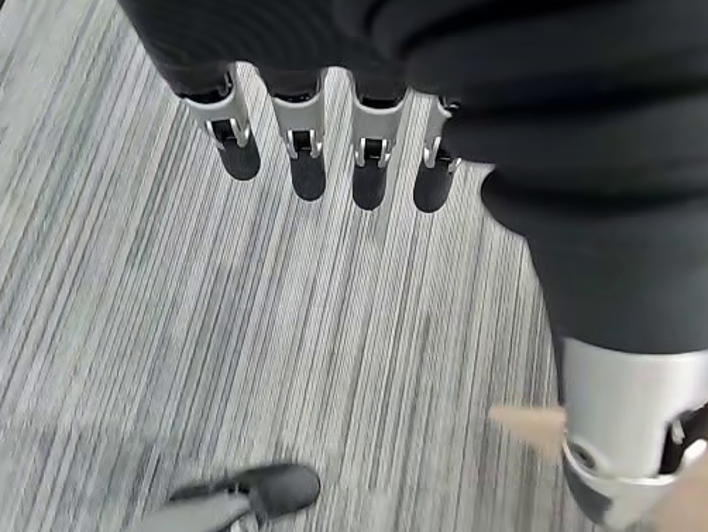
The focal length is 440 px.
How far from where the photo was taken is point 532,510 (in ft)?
2.257

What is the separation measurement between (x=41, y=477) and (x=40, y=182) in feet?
1.192

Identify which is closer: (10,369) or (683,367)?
(683,367)

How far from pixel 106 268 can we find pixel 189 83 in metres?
0.510

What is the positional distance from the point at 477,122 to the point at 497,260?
76.3 cm

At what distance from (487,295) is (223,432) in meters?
0.487

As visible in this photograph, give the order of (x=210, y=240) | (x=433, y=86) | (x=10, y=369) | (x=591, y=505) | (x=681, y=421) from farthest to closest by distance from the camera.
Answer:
(x=210, y=240) > (x=10, y=369) > (x=591, y=505) > (x=681, y=421) > (x=433, y=86)

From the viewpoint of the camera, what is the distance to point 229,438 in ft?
1.806

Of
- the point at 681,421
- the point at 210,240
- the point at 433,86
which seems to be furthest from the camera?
the point at 210,240

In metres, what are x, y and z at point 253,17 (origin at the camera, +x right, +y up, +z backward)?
(-0.019, 0.046, -0.086)

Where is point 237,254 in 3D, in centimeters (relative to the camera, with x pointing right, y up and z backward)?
(-16.8, 1.5, -62.2)

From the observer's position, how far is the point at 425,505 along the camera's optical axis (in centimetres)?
62.3

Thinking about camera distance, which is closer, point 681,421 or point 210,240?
point 681,421

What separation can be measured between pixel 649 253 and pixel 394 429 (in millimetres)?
621

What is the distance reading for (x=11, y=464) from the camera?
1.507 feet

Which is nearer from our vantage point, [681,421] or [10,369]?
[681,421]

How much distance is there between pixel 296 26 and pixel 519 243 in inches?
31.35

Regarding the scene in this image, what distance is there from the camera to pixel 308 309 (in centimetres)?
64.1

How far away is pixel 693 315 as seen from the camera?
7.8 centimetres

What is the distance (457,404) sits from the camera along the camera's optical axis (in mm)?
689

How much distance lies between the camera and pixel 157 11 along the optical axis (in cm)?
8.7

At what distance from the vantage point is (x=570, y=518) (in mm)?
711

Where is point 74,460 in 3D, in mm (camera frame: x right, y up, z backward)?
(-332, -231, -482)
